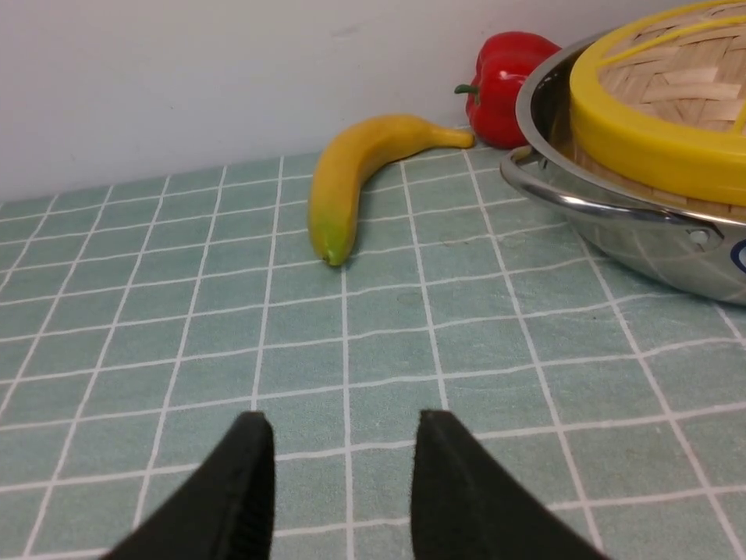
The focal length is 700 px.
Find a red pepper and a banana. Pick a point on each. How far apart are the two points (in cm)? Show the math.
Red pepper: at (514, 53), depth ≈ 48.2 cm
Banana: at (389, 137), depth ≈ 50.4 cm
Difference in the image plane ≈ 9.8 cm
Depth difference = 50.4 - 48.2 = 2.2 cm
Total distance = √(difference in the image plane² + depth difference²) = √(9.8² + 2.2²) = 10.0 cm
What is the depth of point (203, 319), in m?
0.40
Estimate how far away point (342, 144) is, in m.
0.48
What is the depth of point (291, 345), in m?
0.38
